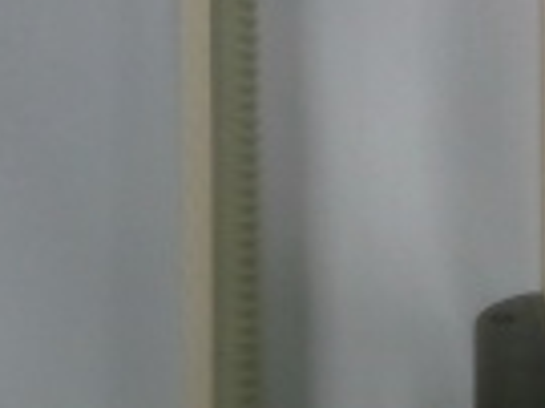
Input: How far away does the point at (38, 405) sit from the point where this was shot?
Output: 6.0 in
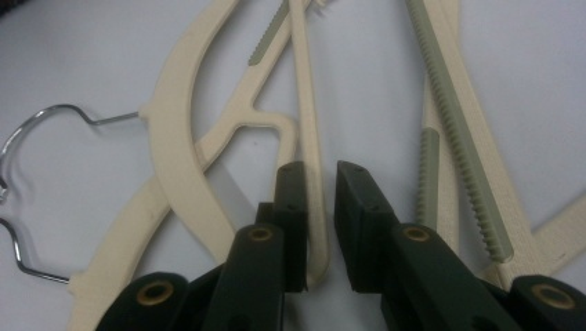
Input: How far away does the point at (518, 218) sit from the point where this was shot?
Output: 3.1 in
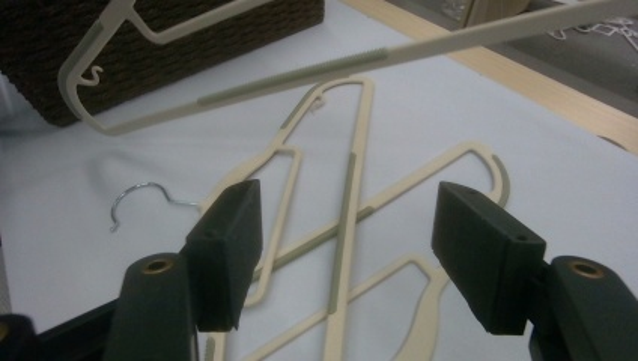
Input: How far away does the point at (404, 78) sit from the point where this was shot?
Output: 15.6 in
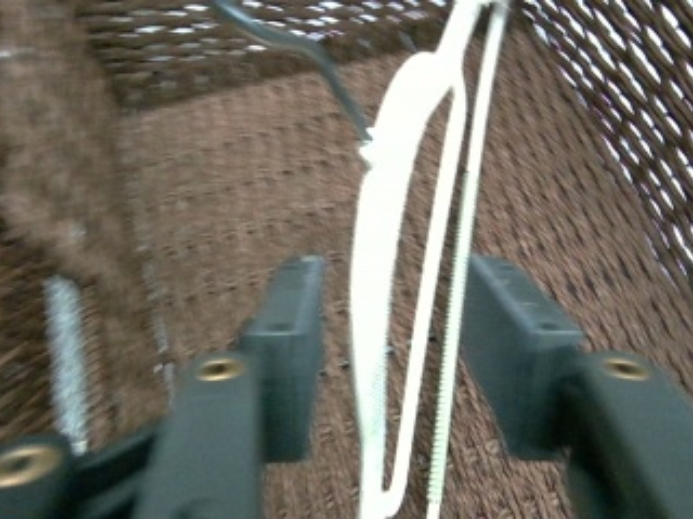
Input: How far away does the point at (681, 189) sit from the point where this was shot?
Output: 8.3 in
